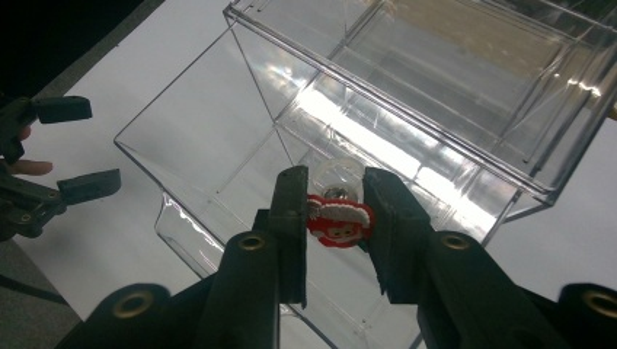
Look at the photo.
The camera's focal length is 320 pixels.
Question: Find the small red-and-white figure charm. Give the pixel, then the depth in cm.
Answer: (338, 220), 9.3 centimetres

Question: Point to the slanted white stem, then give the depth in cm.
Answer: not in view

Question: How far is the spot at pixel (67, 242) from me, looking through this camera? Report lengths in cm. Number only.
Answer: 35.7

